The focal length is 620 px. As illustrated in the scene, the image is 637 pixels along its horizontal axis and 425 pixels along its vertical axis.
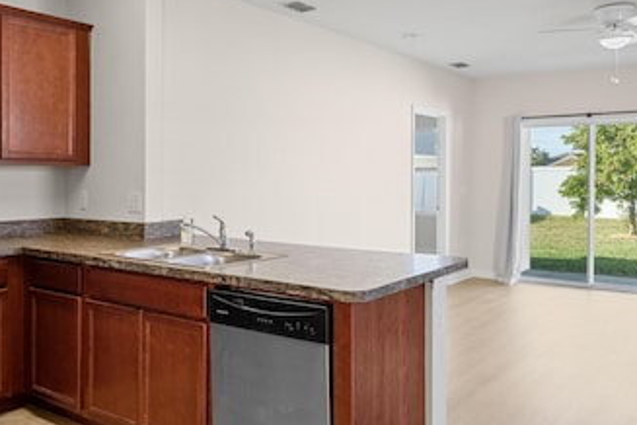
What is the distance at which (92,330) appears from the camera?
305cm

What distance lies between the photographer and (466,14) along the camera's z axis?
4610 mm

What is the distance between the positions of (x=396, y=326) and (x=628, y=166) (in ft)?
18.7

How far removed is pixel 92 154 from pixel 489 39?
3530 millimetres

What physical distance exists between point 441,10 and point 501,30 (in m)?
0.83

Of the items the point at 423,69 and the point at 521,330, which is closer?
the point at 521,330

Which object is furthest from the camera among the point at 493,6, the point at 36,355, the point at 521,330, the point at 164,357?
the point at 521,330

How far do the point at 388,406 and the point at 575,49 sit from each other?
15.3 feet

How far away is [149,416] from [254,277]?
94 cm

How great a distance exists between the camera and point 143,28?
365 cm

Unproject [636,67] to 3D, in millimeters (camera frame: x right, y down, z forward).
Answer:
(3507, -1608, 6625)

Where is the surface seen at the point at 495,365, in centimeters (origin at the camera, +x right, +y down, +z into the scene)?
(122, 103, 426)

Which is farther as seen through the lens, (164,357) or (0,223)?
(0,223)

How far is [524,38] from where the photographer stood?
533 cm

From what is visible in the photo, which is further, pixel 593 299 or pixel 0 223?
pixel 593 299

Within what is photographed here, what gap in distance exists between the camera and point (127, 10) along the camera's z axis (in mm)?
3729

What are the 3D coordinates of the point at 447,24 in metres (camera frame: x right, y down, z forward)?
(1.05, -1.54, 4.91)

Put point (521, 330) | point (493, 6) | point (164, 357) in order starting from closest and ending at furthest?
point (164, 357)
point (493, 6)
point (521, 330)

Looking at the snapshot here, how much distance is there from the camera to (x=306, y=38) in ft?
16.2

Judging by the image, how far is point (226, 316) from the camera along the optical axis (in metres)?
2.47

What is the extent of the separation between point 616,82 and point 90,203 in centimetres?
571

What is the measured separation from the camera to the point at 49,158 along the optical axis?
377cm

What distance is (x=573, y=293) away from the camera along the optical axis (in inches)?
267
